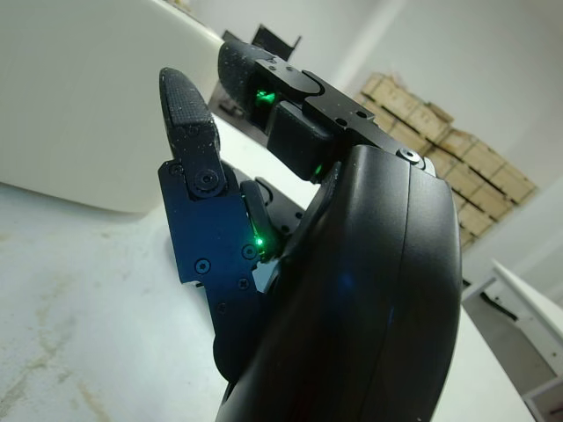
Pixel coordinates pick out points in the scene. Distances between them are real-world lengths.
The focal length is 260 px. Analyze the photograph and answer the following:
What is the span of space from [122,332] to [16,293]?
0.188ft

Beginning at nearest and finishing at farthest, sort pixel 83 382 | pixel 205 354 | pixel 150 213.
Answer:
1. pixel 83 382
2. pixel 205 354
3. pixel 150 213

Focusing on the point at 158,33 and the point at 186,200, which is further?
the point at 158,33

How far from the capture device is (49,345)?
126mm

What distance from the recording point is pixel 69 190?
18.4 cm

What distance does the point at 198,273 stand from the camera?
0.072m

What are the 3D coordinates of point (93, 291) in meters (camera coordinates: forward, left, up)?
(0.158, 0.107, -0.051)

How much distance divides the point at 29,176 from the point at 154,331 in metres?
0.130

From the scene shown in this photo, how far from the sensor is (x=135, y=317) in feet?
0.526

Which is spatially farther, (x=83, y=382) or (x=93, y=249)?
(x=93, y=249)

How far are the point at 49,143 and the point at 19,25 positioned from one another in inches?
2.57

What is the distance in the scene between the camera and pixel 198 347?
16.9 cm

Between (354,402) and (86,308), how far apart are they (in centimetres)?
15.9

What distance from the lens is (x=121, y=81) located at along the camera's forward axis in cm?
15.9

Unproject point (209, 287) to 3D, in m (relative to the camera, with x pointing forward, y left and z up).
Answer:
(0.072, 0.017, -0.022)

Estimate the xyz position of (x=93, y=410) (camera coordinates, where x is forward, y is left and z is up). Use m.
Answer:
(0.118, 0.082, -0.093)

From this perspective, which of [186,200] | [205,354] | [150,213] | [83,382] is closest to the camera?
[186,200]

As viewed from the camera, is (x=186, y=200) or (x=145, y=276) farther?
(x=145, y=276)

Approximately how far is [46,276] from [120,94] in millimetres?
116

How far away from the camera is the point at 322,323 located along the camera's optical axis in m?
0.052

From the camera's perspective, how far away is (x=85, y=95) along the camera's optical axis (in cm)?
15.6

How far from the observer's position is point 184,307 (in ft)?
0.606

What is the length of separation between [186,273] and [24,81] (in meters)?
0.159
